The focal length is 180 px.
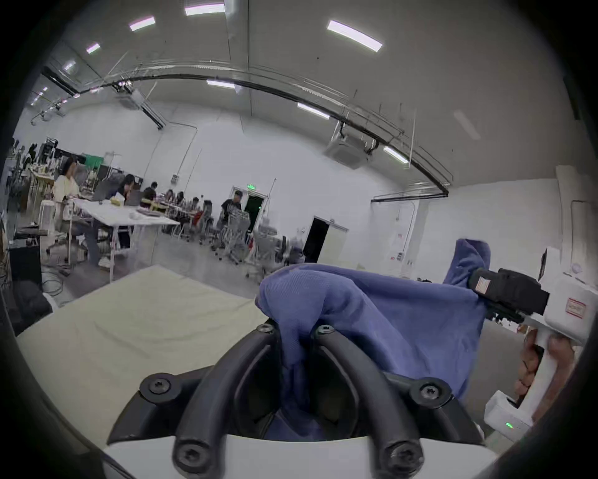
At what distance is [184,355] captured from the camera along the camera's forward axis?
1.738 feet
